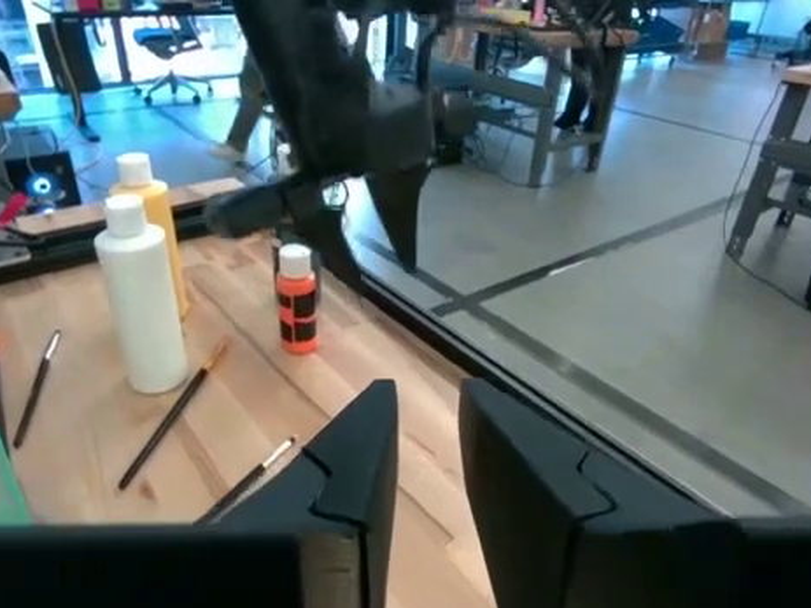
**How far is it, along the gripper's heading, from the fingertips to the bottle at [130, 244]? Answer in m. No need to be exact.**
0.30

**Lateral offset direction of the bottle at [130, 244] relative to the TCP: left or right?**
left

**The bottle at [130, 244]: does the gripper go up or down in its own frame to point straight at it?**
down

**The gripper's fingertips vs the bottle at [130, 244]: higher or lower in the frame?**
lower

